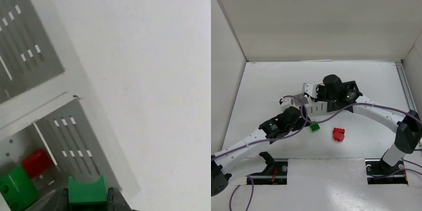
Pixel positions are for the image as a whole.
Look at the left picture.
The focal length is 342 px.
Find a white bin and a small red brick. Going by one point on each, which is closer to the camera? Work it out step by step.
White bin: pixel (23, 38), depth ≈ 23.6 cm
Small red brick: pixel (38, 161), depth ≈ 31.0 cm
Depths: 23.6 < 31.0
Closer: white bin
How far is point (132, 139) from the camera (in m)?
0.422
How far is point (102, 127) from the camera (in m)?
0.235
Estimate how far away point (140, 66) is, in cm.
43.3
